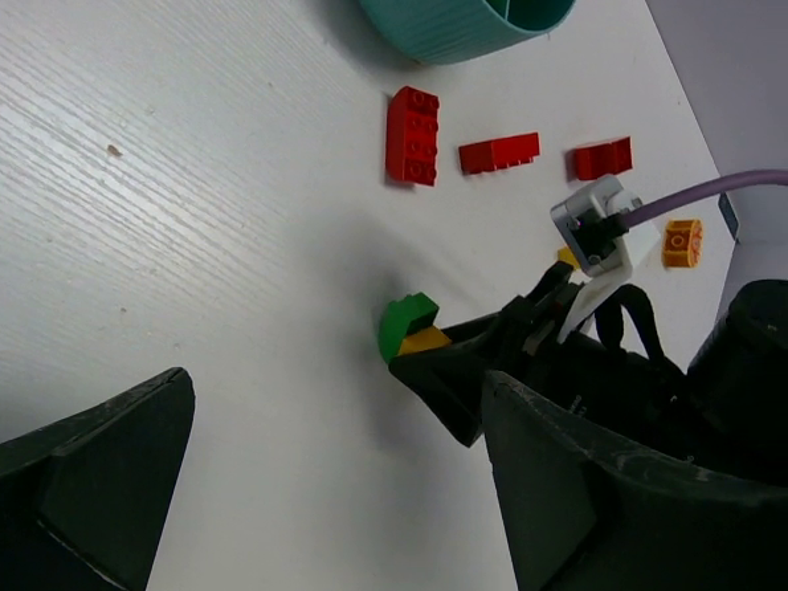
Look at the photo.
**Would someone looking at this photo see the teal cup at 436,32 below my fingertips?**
no

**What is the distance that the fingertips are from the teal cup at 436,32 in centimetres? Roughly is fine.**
25

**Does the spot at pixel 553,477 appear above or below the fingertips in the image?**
below

